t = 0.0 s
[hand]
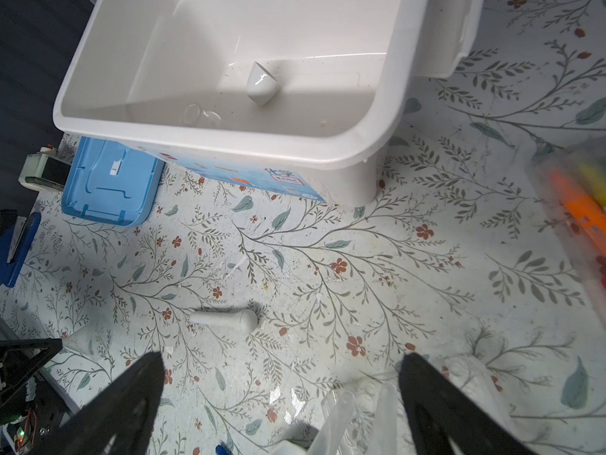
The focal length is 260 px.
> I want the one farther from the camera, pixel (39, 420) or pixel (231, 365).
Pixel (39, 420)
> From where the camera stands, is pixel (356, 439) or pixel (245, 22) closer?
Pixel (356, 439)
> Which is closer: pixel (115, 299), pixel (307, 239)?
Pixel (307, 239)
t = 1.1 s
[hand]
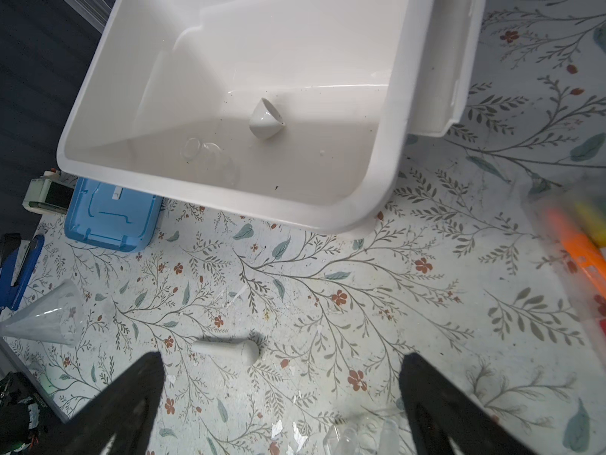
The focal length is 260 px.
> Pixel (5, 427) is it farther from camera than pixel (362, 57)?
Yes
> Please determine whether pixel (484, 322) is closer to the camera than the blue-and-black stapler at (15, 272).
Yes
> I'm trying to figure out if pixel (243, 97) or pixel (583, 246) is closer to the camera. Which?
Pixel (583, 246)
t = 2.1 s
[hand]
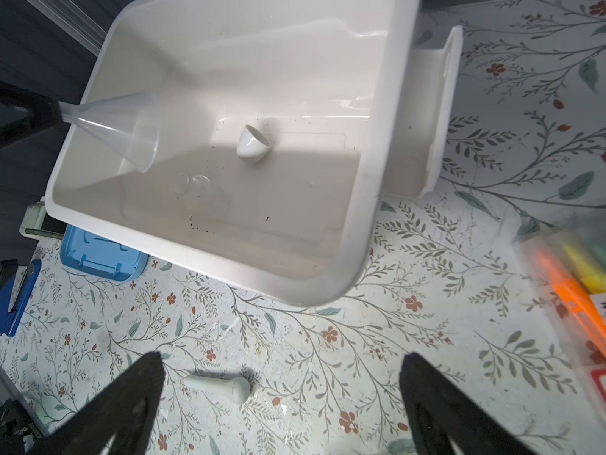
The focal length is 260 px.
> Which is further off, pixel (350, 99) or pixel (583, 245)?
Pixel (350, 99)
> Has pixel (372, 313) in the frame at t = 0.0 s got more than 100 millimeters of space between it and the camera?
Yes
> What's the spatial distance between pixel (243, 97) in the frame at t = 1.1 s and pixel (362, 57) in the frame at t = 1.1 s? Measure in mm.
192 millimeters
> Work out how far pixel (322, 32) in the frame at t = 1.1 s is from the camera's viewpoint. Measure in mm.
272 millimeters
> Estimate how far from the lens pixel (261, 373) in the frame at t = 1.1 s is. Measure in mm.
298 millimeters
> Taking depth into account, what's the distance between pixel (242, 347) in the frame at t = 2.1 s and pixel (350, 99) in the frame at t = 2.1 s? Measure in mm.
311 millimeters
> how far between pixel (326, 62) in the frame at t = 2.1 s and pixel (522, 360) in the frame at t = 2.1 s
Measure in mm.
306 millimeters
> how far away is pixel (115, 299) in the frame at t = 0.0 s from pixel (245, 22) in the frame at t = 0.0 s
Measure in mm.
427 millimeters
